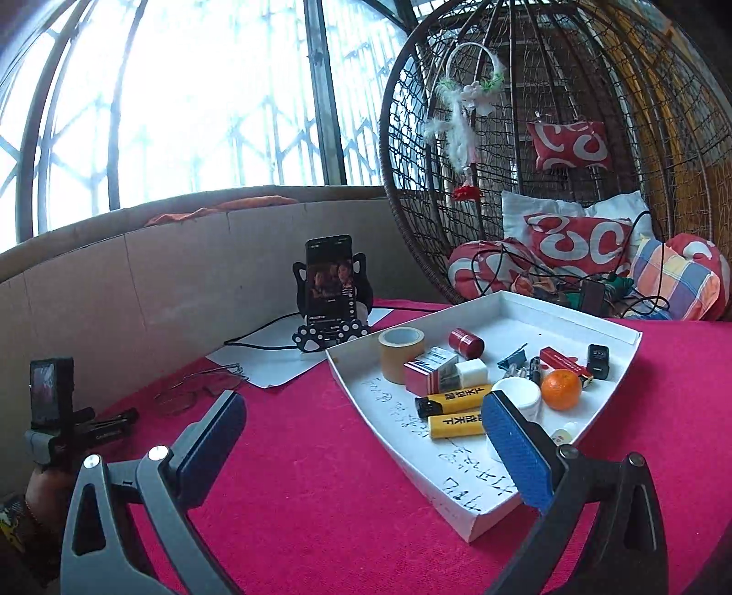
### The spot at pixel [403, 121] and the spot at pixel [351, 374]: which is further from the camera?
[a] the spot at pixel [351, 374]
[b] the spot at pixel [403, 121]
[b]

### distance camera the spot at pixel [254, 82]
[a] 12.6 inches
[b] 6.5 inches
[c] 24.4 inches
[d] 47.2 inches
[c]

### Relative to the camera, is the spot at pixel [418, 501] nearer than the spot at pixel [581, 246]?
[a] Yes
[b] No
[a]

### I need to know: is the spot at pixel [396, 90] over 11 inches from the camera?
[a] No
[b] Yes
[b]

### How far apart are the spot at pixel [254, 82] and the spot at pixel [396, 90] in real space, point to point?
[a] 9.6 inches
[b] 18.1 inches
[b]

